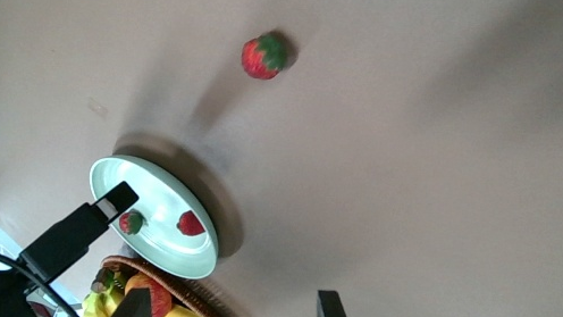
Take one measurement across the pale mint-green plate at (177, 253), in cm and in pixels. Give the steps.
Actual span ≈ 18.8 cm
Opposite edges: (101, 159), (211, 270)
Apparent span = √((211 − 101)² + (270 − 159)²) = 156 px
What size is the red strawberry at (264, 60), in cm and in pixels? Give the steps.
Actual span ≈ 3.2 cm
Opposite edges: (264, 34), (264, 78)
Apparent span = 78 − 34 = 44 px
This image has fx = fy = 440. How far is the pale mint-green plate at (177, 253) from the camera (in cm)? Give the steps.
Distance from the camera = focal length × actual span ÷ apparent span = 440 × 18.8 ÷ 156 = 53.0 cm
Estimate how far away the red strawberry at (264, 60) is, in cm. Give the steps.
Distance from the camera = focal length × actual span ÷ apparent span = 440 × 3.2 ÷ 44 = 32.0 cm
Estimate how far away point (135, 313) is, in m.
0.139
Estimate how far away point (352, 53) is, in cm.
30.3
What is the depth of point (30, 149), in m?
0.671
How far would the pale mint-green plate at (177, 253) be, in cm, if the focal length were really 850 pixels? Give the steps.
Distance from the camera = focal length × actual span ÷ apparent span = 850 × 18.8 ÷ 156 = 102.4 cm
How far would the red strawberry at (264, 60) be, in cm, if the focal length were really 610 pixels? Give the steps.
Distance from the camera = focal length × actual span ÷ apparent span = 610 × 3.2 ÷ 44 = 44.4 cm
